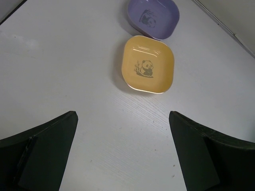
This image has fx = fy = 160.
Q: In this image, how far are the gripper's fingertips from the purple plate at (154, 17)? Use a full sentence.
A: The purple plate at (154, 17) is located 39.9 cm from the end effector's fingertips.
Q: Advance the TCP 41 cm along its approach direction: would it remain short of the yellow plate at (148, 64)? Reply YES or NO.
A: NO
Q: Right or left: which way to slide the gripper toward the yellow plate at (148, 64)? Use a full sentence.
A: The yellow plate at (148, 64) is positioned to the gripper's right.
